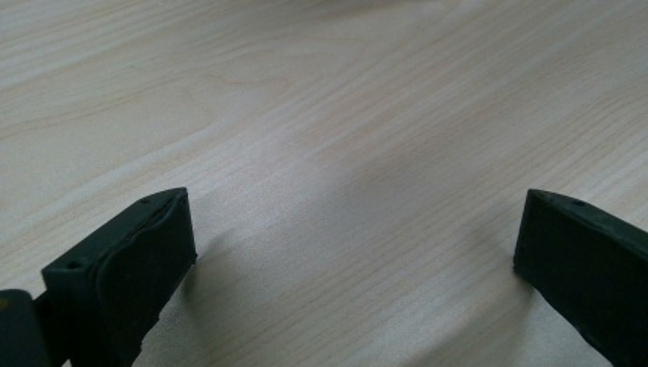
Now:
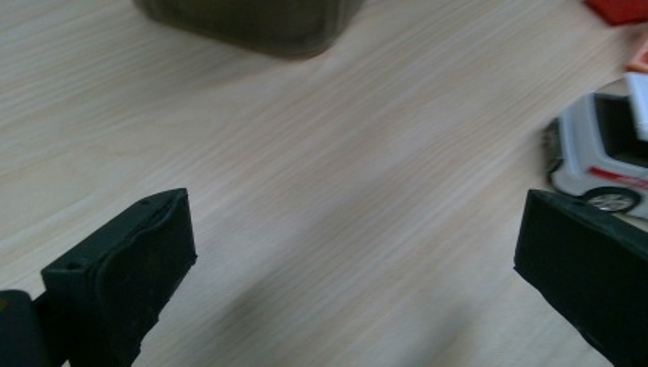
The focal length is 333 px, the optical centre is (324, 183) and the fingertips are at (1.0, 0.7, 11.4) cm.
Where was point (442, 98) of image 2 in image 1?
[611, 48]
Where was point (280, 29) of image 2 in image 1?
out of view
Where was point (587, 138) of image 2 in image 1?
out of view
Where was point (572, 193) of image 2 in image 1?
out of view
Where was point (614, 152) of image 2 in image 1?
out of view
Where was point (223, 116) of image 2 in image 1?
[351, 52]
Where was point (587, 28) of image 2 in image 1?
out of view
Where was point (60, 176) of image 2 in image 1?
[177, 103]
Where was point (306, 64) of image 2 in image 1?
[441, 1]
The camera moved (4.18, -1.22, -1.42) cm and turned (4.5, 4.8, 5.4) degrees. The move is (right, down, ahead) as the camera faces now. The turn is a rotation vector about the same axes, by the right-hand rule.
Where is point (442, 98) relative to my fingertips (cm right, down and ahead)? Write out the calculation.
Match in image 1: (611, 48)
Lens distortion: small
With the camera's turn undone = (611, 48) rotated by (-4.5, -4.8, -5.4) degrees = (547, 62)
Parallax in x = 547 - 442 = 105 px
Pixels from centre = 547 - 324 = 223 px
Depth = (focal length * move right - pixels from centre * move ahead) / parallax = (333 * 4.18 - 223 * (-1.42)) / 105 = (1391.94 - (-316.66)) / 105 = 1708.6 / 105 = 16.3 cm
Right of the camera = (x - centre x) * depth / focal length = (442 - 324) * 16.3 / 333 = 5.8 cm
Down from the camera = (y - centre y) * depth / focal length = (98 - 183) * 16.3 / 333 = -4.2 cm
Offset = (right, down, depth) - fingertips = (5.8, -4.2, 16.3) - (1.0, 0.7, 11.4) = (4.8, -4.9, 4.9) cm
Between the fingers? no
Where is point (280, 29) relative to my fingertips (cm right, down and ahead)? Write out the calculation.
Match in image 1: out of view, so can't triangulate
Depth ≈ 16.2 cm
Right of the camera = (x - centre x) * depth / focal length = (280 - 324) * 16.2 / 333 = -2.1 cm
Down from the camera = (y - centre y) * depth / focal length = (29 - 183) * 16.2 / 333 = -7.5 cm
Offset = (right, down, depth) - fingertips = (-2.1, -7.5, 16.2) - (1.0, 0.7, 11.4) = (-3.1, -8.2, 4.8) cm
Between the fingers? no
